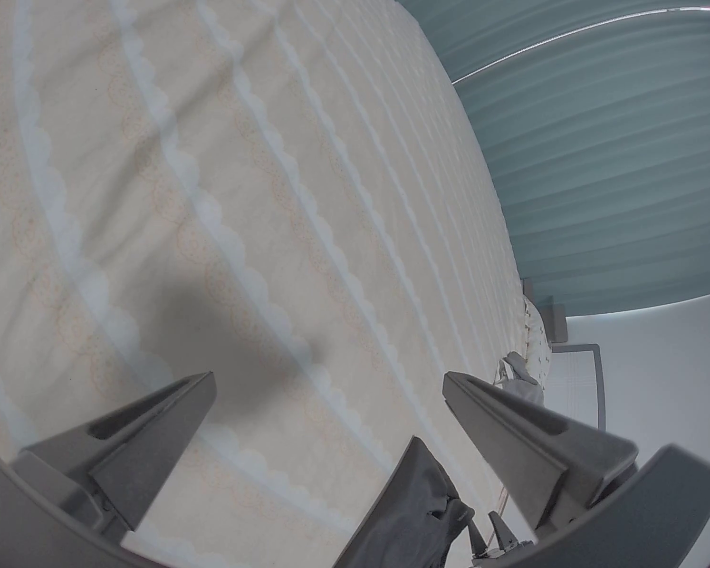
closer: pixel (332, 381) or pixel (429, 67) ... Pixel (332, 381)
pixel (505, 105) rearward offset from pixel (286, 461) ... 0.867 m
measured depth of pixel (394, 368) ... 0.256 m
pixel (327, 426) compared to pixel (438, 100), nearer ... Pixel (327, 426)
